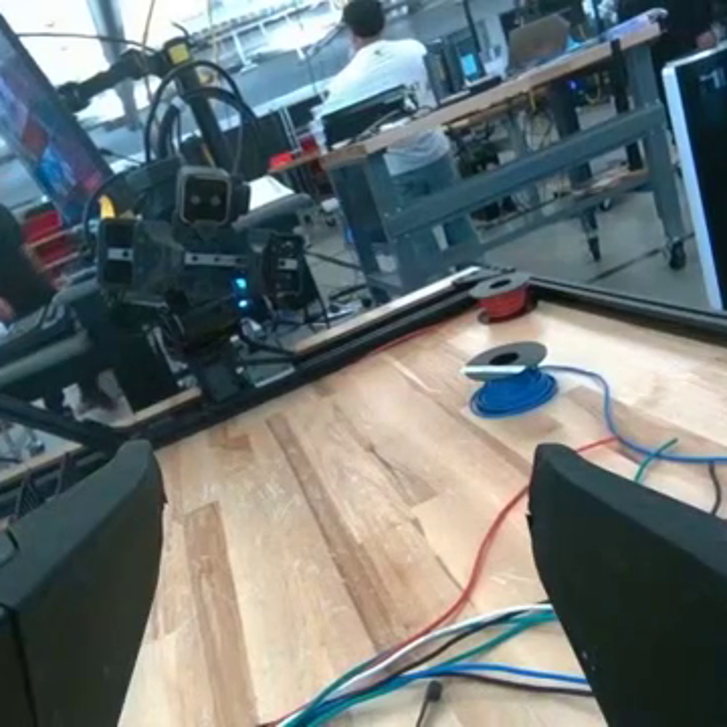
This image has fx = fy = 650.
- left or right to line up w/ the blue coil at <507, 396>?
- right
- Determine the axial distance between the fingertips and the blue coil at <507, 396>.
- approximately 14.7 in
